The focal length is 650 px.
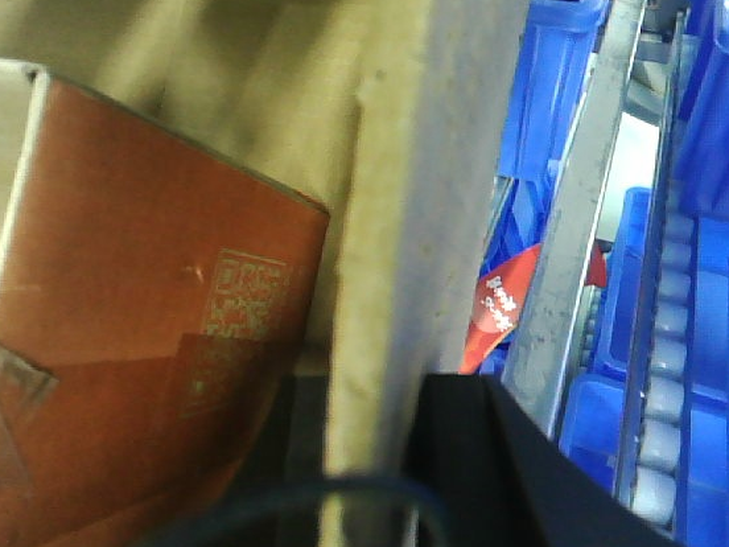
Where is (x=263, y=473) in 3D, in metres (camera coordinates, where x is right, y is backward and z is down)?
(-0.013, -0.088, 0.026)

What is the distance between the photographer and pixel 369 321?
0.229 feet

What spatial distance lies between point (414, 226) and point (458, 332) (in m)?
0.093

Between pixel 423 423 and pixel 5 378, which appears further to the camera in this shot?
pixel 5 378

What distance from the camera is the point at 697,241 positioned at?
1.729ft

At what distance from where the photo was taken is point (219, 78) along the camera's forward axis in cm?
29.8

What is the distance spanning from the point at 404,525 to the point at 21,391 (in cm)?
7.7

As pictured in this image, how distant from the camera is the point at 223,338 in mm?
197

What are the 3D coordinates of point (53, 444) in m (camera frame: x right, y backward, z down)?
(-0.063, -0.138, 0.035)

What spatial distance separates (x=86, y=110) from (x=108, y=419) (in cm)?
7.1

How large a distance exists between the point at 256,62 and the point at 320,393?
230 millimetres

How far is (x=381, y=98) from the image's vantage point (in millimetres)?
68

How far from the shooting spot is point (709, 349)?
466mm

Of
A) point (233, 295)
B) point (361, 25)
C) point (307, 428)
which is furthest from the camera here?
point (361, 25)

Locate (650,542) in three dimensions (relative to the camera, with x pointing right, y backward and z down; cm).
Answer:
(2.9, -6.7, 2.7)

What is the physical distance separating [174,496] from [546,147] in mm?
486

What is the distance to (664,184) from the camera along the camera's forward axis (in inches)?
22.11

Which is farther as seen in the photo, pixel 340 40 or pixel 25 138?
pixel 340 40

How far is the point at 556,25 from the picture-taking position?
46.8 cm

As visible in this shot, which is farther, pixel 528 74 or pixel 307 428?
pixel 528 74

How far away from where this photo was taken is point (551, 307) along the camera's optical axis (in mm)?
467

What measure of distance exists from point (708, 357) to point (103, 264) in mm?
445

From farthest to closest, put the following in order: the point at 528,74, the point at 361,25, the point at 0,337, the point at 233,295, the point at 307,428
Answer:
the point at 528,74, the point at 361,25, the point at 233,295, the point at 0,337, the point at 307,428
